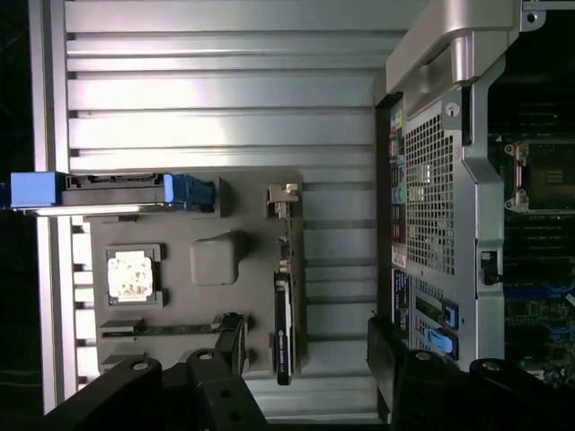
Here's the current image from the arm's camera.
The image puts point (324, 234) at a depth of thirty-seven centimetres.
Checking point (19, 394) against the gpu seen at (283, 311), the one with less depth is the gpu seen at (283, 311).
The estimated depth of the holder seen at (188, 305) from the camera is thirty-six centimetres.
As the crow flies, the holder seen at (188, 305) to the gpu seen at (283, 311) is twelve centimetres.
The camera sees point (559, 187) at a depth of thirty-five centimetres.
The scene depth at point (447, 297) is twenty-four centimetres.
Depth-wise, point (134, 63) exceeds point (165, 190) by sixteen centimetres.
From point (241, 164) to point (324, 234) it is eleven centimetres.
